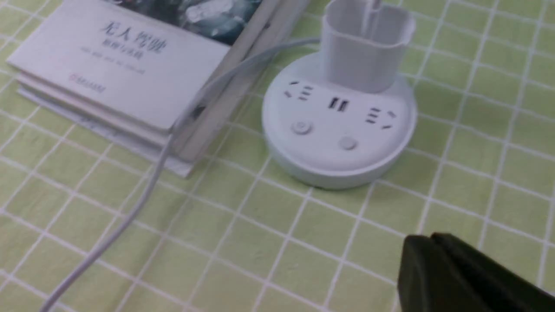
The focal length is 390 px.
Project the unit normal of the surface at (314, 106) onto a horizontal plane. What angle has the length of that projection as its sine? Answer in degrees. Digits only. 0
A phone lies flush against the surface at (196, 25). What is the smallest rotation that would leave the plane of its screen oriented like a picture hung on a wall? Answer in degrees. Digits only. 89
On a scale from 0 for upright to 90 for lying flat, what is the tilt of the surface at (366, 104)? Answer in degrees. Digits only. 89
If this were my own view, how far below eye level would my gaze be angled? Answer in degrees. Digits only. 62
